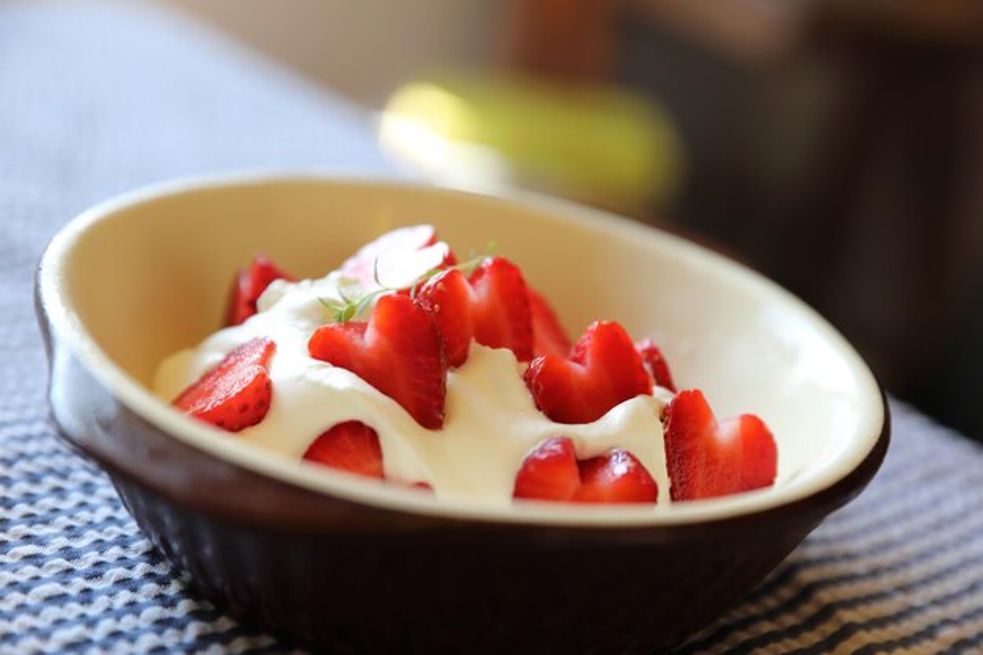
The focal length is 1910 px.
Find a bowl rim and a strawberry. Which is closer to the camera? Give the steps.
Bowl rim: pixel (401, 497), depth ~ 30.5 cm
Strawberry: pixel (583, 476), depth ~ 36.0 cm
Depths: 30.5 < 36.0
Answer: bowl rim
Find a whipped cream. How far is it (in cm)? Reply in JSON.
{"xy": [404, 442], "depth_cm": 35.4}
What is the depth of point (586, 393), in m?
0.383
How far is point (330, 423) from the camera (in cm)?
35.4
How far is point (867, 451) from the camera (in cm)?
36.0
